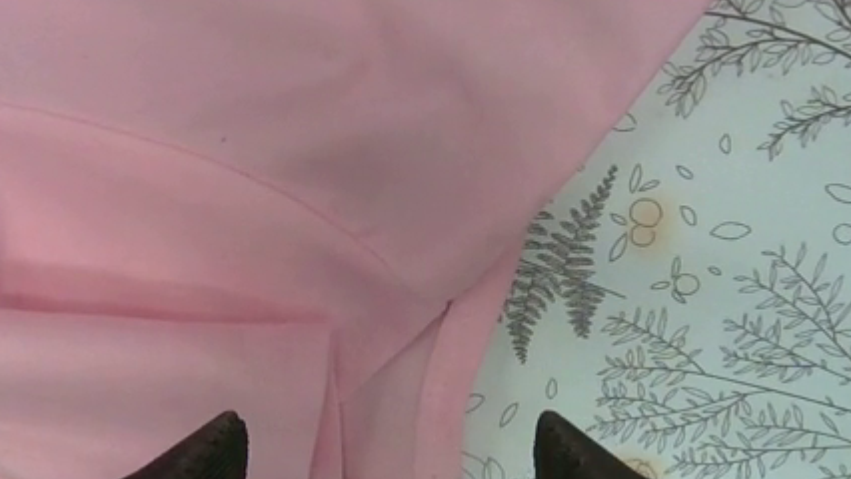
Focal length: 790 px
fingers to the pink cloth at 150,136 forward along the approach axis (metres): 0.10
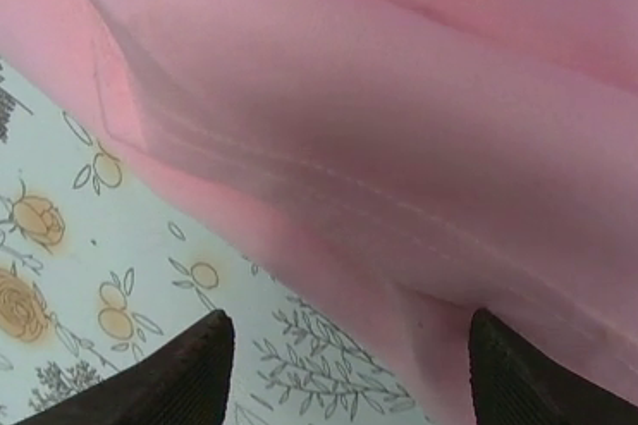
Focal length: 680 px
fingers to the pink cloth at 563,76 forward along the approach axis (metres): 0.02
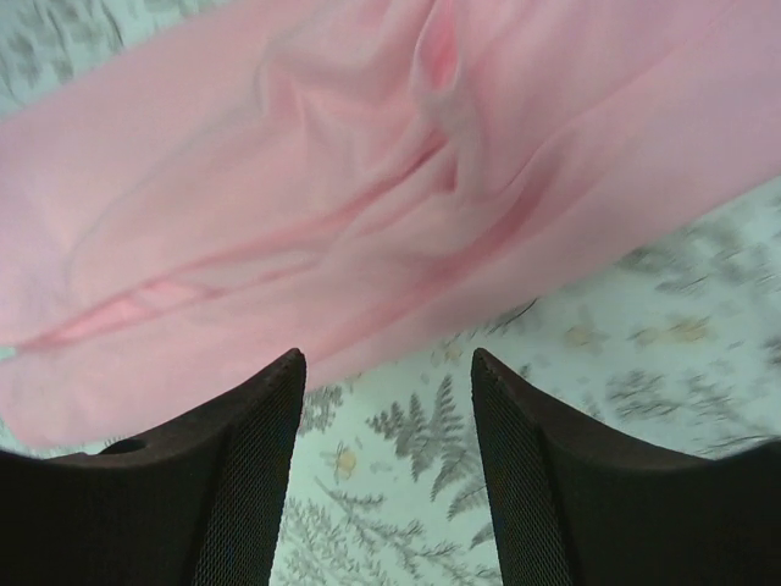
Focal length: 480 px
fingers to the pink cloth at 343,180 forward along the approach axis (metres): 0.12
